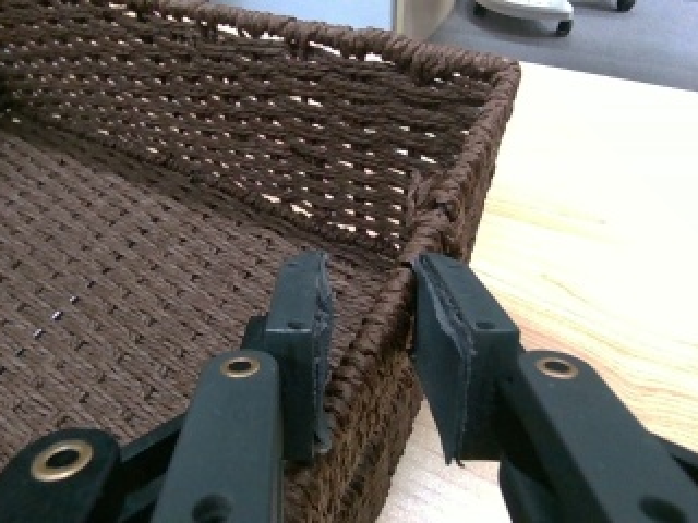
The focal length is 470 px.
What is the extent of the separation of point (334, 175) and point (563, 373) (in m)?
0.188

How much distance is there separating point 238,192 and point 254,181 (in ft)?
0.047

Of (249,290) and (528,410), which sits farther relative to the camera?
(249,290)

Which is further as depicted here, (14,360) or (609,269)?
(609,269)

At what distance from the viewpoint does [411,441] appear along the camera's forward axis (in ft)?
0.656

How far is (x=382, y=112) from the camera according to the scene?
0.213 meters

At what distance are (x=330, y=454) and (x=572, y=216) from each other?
0.254m

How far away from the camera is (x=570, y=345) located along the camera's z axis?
0.751 feet

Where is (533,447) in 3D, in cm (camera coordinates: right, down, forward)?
(2.4, 2.5, 6.3)

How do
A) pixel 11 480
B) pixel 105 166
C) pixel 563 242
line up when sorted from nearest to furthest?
pixel 11 480 < pixel 563 242 < pixel 105 166

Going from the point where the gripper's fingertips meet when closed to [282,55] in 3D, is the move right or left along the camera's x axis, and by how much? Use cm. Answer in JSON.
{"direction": "left", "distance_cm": 3.5}

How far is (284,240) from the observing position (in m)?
0.262

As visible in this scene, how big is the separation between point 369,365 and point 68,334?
0.195 meters

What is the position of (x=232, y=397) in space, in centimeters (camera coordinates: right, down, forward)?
(-1.6, 1.9, 6.4)

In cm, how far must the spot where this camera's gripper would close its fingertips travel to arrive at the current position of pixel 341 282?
13.0

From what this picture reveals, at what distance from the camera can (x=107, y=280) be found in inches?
9.67

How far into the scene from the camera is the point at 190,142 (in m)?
0.278

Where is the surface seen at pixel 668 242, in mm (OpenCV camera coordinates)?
(179, -10, 271)

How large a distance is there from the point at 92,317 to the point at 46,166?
0.139 m

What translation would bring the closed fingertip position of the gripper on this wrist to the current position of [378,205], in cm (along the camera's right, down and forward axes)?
(1.0, -3.7, 12.8)

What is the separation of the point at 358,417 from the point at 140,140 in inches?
10.62

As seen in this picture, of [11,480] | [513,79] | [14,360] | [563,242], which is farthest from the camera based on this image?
[563,242]

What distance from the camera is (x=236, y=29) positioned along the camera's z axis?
22.0 centimetres

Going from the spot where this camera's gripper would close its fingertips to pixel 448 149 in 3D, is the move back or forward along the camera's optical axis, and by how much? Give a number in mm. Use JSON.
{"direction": "forward", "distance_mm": 93}

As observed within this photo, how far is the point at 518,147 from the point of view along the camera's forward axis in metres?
0.333

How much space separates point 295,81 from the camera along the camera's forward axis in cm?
22.1

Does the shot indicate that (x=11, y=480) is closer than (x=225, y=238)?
Yes
